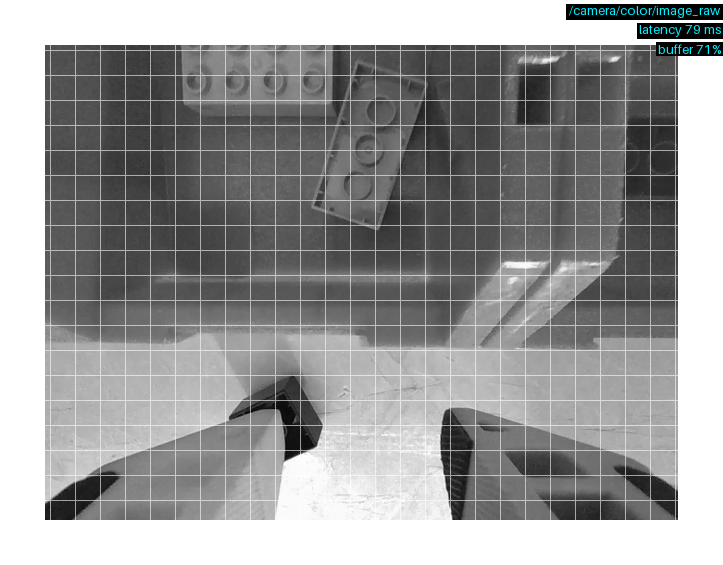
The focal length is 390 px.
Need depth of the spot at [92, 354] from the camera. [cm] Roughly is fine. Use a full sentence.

Measured from the camera, the spot at [92, 354] is 21 centimetres away.

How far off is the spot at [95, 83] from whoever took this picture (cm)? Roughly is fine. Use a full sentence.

In camera coordinates, the spot at [95, 83] has a depth of 15 centimetres.

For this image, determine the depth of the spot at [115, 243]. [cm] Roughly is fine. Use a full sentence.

The spot at [115, 243] appears at a camera distance of 15 centimetres.

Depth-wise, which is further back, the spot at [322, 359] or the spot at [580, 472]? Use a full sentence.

As for the spot at [322, 359] and the spot at [580, 472], the farther away is the spot at [322, 359].

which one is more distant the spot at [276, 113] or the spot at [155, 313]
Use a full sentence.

As for the spot at [276, 113] and the spot at [155, 313], the farther away is the spot at [276, 113].

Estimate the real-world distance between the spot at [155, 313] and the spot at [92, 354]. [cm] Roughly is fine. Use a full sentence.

Going straight from the spot at [155, 313] to the spot at [92, 354] covers 10 centimetres.

